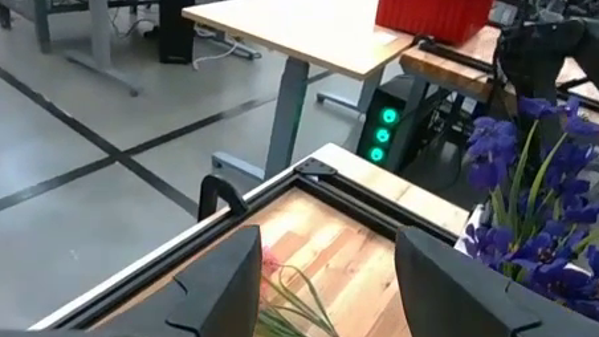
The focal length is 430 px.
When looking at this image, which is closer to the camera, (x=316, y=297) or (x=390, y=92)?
(x=316, y=297)

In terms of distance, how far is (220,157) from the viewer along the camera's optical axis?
2.282m

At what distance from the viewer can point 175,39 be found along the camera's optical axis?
3.257 meters

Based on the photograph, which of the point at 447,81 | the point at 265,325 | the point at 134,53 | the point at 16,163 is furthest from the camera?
the point at 134,53

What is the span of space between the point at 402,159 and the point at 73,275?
59.95 inches

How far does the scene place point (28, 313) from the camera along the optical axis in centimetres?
139.0

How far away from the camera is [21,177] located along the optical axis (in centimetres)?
193.1

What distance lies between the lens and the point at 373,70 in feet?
4.730

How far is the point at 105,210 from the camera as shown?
1847 mm

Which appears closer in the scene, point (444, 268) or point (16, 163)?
point (444, 268)

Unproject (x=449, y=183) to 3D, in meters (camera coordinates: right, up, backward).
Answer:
(0.803, -0.081, -2.298)

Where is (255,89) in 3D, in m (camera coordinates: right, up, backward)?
(-0.325, 0.577, -3.149)

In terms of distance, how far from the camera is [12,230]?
1.665 metres

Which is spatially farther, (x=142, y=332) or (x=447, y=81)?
(x=447, y=81)

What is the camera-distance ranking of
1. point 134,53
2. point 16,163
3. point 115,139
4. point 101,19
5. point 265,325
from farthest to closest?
point 134,53
point 101,19
point 115,139
point 16,163
point 265,325

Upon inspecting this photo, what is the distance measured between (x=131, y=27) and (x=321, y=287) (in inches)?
138.68

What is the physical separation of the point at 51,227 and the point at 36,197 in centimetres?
22.3

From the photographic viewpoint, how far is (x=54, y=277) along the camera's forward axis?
1.520m

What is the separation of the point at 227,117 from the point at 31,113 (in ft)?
3.629

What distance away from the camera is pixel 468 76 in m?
1.544

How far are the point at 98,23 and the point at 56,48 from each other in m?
0.603

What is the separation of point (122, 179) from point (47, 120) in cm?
70.6

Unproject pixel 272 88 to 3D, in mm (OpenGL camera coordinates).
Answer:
(-203, 599, -3220)
